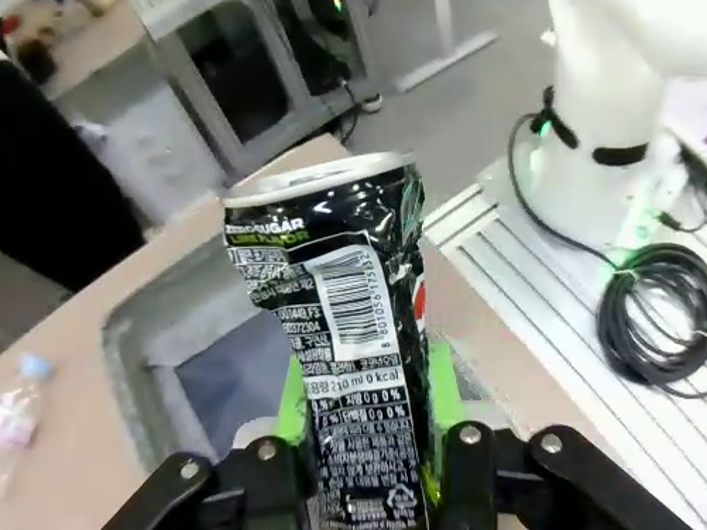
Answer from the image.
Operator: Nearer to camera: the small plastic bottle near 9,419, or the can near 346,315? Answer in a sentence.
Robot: Comparing the small plastic bottle near 9,419 and the can near 346,315, the smaller distance from the camera belongs to the can.
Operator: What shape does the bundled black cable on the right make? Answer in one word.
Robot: Circle
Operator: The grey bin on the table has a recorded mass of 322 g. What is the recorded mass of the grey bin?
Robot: 322 g
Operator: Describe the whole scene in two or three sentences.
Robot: A gripper with bright green fingertips holds up a crumpled black drink can with a barcode on its side. Behind it, a grey bin and a clear bottle sit on a light tabletop. A white machine base and a coiled black cable are on the right, with a glass-fronted cabinet in the background.
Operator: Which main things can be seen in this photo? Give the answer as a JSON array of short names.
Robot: ["crushed black can", "gripper", "grey bin", "table", "clear bottle with blue cap", "coiled black cable", "white robot base", "cabinet"]
